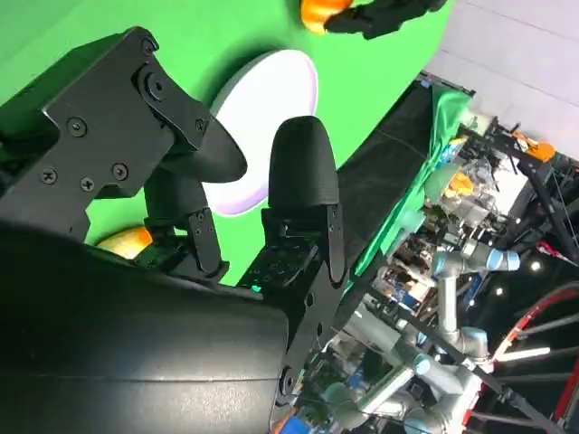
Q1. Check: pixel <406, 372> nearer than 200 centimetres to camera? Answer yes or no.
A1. Yes

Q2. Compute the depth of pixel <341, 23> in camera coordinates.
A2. From the viewpoint of this photo, pixel <341, 23> is 34.5 centimetres away.

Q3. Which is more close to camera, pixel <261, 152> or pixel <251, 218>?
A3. Between pixel <261, 152> and pixel <251, 218>, the lens is nearest to pixel <261, 152>.

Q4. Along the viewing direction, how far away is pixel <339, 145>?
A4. Along the camera's viewing axis, pixel <339, 145> is 69.3 centimetres out.

